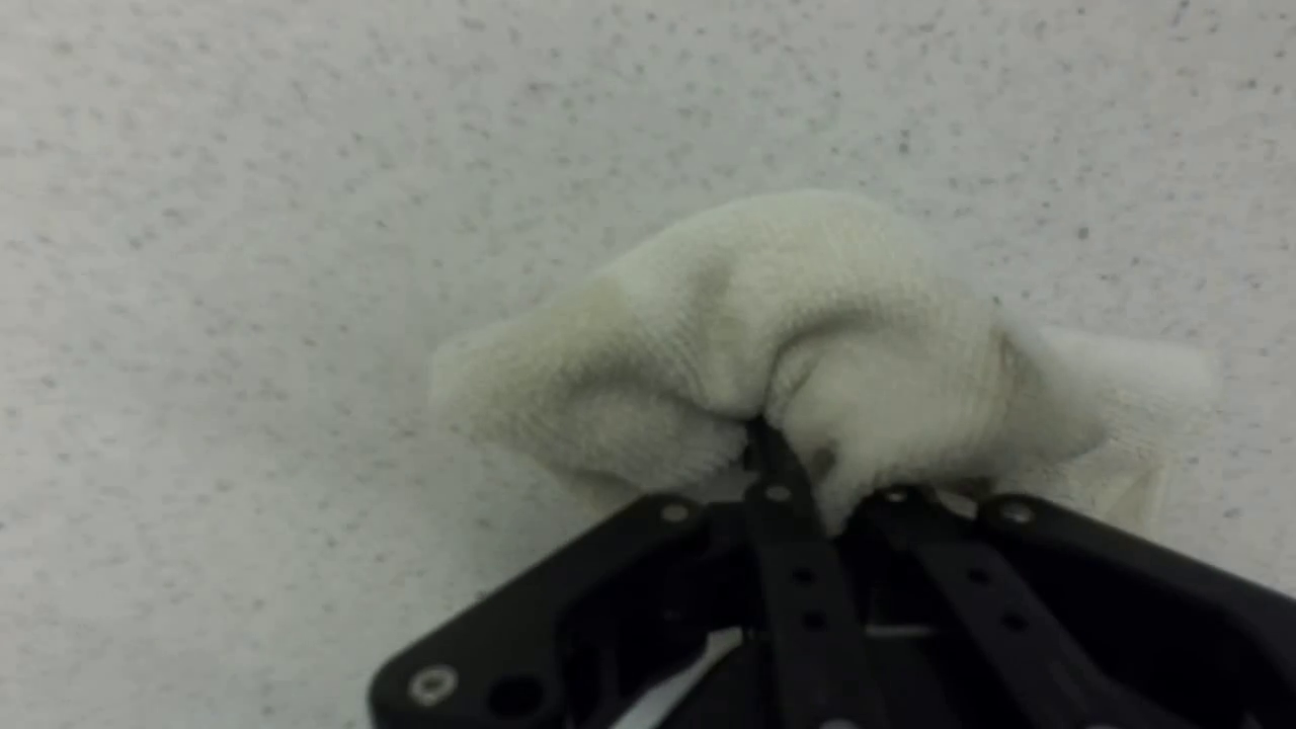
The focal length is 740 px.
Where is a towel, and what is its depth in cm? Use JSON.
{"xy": [790, 315], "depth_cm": 14.1}
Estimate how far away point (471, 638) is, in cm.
9.2
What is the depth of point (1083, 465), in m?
0.161
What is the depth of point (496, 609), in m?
0.098
